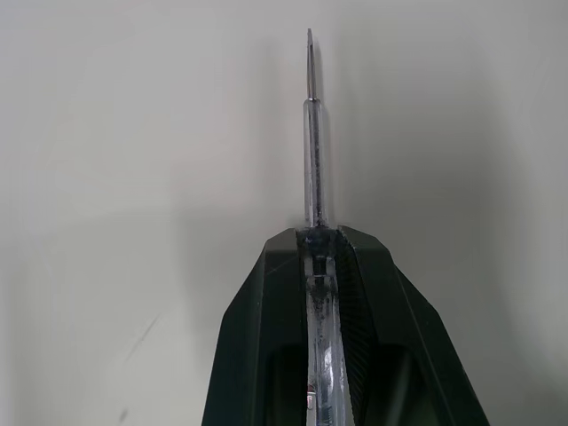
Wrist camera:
estimated 3D distance, the thin screwdriver located at (311, 133) to the spot at pixel (249, 124)	0.8 in
the spot at pixel (386, 59) ↔ the spot at pixel (374, 177) distance	1.6 in
the thin screwdriver located at (311, 133) distance from viewpoint	4.2 in
distance from camera to the spot at pixel (249, 124)	4.3 in
